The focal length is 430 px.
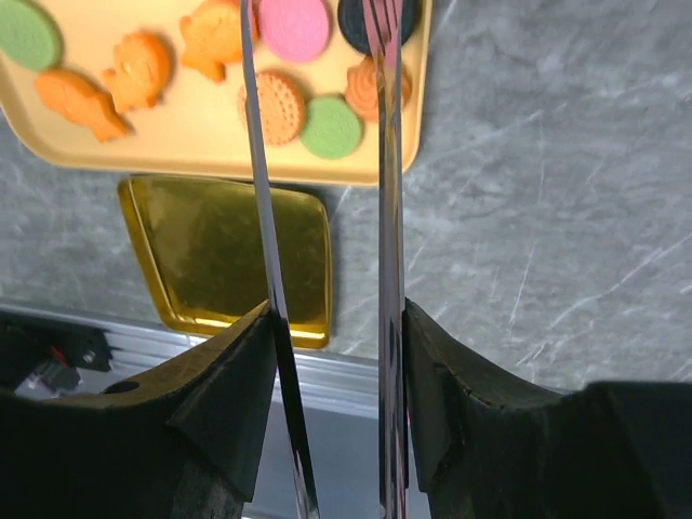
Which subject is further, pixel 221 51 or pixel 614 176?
pixel 614 176

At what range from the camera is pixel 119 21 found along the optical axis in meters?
0.273

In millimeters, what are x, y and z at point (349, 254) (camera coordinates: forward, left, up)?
(362, 4, 2)

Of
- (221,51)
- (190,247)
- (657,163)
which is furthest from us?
(190,247)

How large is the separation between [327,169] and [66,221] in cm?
25.7

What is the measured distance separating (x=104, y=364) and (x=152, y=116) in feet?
1.105

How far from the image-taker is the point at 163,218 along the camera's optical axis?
0.365 meters

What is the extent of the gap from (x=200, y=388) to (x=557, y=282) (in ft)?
1.101

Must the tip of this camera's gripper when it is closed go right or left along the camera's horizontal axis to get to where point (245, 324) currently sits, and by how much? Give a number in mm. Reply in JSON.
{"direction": "left", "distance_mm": 25}

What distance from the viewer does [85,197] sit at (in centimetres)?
36.6

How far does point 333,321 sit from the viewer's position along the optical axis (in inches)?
16.25

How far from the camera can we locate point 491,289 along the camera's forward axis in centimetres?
36.2

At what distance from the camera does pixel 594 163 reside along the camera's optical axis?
0.287 meters

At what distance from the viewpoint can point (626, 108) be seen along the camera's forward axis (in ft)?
0.864

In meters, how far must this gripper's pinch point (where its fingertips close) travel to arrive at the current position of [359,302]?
0.245

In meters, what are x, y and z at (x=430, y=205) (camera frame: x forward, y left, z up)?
(0.324, -0.058, 0.039)

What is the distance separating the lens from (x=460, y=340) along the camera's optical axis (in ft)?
1.321

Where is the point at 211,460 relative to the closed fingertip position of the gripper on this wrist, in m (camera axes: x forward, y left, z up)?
(-0.070, 0.021, -0.020)

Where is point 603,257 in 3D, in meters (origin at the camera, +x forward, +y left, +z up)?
(0.328, -0.195, -0.001)

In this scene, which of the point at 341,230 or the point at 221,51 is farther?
the point at 341,230

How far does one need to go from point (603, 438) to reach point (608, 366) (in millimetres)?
433

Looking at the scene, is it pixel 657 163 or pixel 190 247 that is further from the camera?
pixel 190 247

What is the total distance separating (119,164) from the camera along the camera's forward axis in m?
0.330

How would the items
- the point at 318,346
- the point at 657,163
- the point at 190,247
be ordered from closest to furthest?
the point at 657,163, the point at 190,247, the point at 318,346

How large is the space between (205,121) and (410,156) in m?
0.149

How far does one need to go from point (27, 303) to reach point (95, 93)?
0.301 m

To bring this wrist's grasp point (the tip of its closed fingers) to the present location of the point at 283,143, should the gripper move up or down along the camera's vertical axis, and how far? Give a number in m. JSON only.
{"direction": "up", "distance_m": 0.096}
